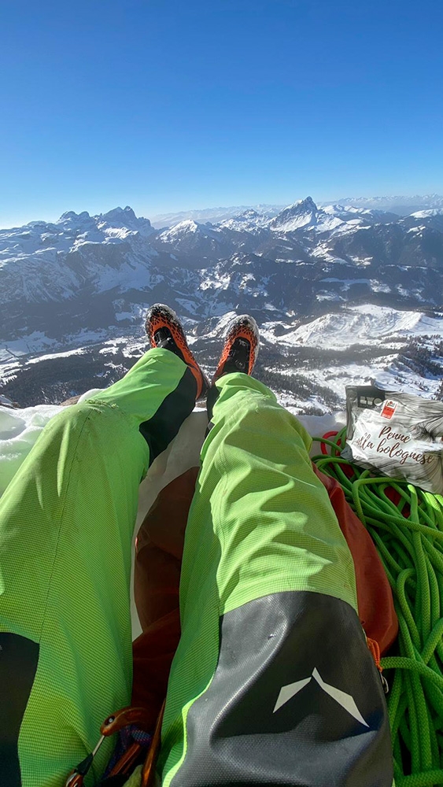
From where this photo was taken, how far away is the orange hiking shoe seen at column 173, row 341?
roughly 1021 mm
